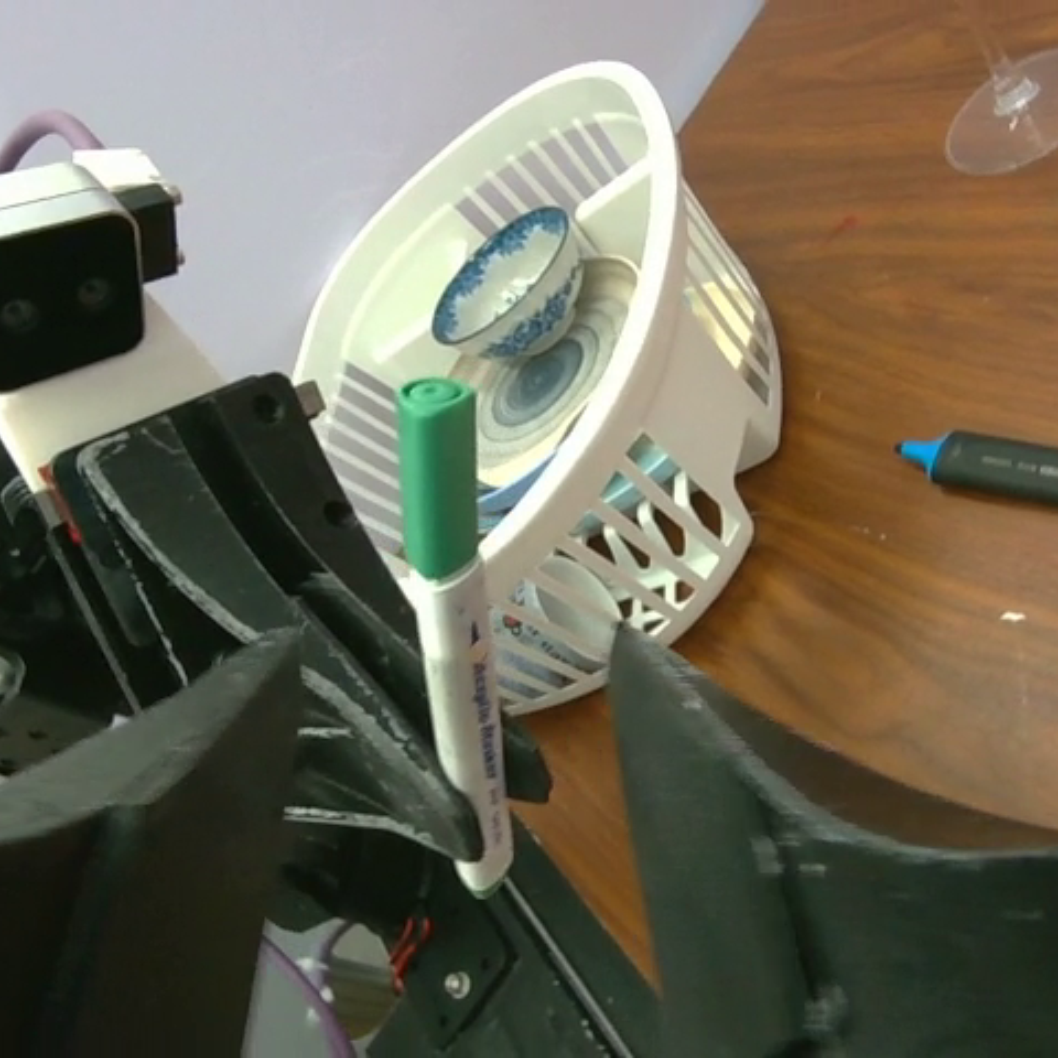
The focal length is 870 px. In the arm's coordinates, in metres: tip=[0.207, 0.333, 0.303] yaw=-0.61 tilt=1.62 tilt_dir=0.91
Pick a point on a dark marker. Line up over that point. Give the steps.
Dark marker: pixel (1017, 468)
Going straight down, the gripper lands at: (452, 646)
Error right in the picture ≈ 0.077 m
Error up in the picture ≈ 0.187 m
Picture right, in the arm's axes = (cos(yaw), sin(yaw)) = (cos(-0.61), sin(-0.61)) = (0.820, -0.573)
Picture up, in the arm's axes = (-sin(yaw), cos(yaw)) = (0.573, 0.820)
Move = error right · picture right + error up · picture up = 0.077 · (0.820, -0.573) + 0.187 · (0.573, 0.820) = (0.170, 0.109) m
New position = tip + move = (0.207, 0.333) + (0.170, 0.109) = (0.377, 0.442) m
Length of the move = √(0.170² + 0.109²) = 0.202 m
Lined up before the move (within 0.02 m)? 0.202 ≥ 0.02, so no
